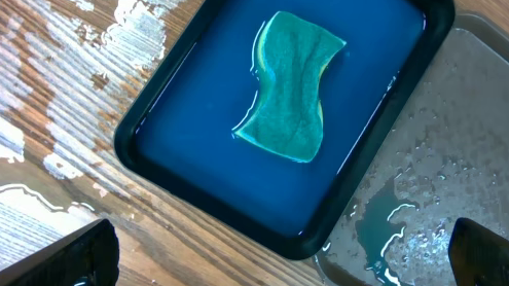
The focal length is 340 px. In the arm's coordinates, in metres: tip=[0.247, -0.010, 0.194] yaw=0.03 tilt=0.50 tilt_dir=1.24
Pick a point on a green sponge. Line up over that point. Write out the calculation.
Green sponge: at (298, 46)
Spot straight below the gripper: (238, 158)
Offset right in the picture: about 0.047 m
Offset up in the picture: about 0.096 m
Picture right, in the arm's axes = (cos(yaw), sin(yaw)) = (cos(0.03), sin(0.03)) = (1.000, 0.030)
Picture up, in the arm's axes = (-sin(yaw), cos(yaw)) = (-0.030, 1.000)
Move = offset right * picture right + offset up * picture up = 0.047 * (1.000, 0.030) + 0.096 * (-0.030, 1.000) = (0.044, 0.097) m
Target = tip + move = (0.247, -0.010) + (0.044, 0.097) = (0.291, 0.087) m
Distance to move = sqrt(0.044^2 + 0.097^2) = 0.107 m
Lined up to begin with (within 0.02 m)? 0.107 >= 0.02, so no
